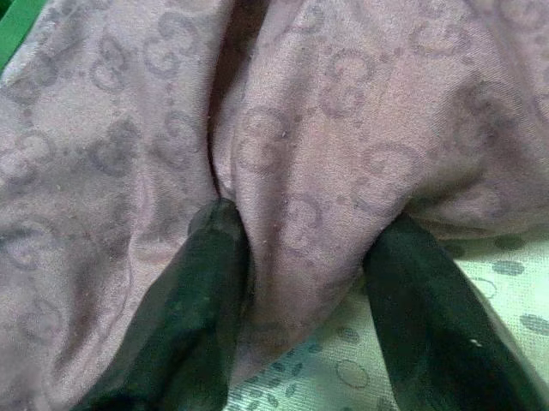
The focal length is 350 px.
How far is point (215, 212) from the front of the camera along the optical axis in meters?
0.088

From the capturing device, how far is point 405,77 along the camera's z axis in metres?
0.078

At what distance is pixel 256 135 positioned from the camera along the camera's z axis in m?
0.079

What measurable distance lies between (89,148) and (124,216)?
22 millimetres

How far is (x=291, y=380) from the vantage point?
10.8 centimetres

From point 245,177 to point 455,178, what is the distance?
0.162ft

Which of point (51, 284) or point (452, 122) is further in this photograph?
point (51, 284)

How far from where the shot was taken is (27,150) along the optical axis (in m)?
0.097

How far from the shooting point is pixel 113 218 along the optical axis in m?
0.104

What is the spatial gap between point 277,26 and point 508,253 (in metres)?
0.088

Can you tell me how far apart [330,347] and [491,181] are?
0.062 m

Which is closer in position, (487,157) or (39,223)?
(487,157)

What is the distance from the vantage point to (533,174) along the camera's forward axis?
0.259ft

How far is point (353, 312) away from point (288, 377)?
3.2 cm

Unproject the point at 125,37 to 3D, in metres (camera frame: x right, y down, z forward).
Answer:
(-0.041, -0.045, 0.095)

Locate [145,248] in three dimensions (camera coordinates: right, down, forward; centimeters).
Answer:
(-3.7, 1.3, 9.9)

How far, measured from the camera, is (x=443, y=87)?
7.6 centimetres

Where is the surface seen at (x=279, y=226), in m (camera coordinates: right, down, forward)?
(0.001, 0.006, 0.081)

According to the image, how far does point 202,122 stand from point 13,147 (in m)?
0.054

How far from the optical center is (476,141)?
8.0 centimetres
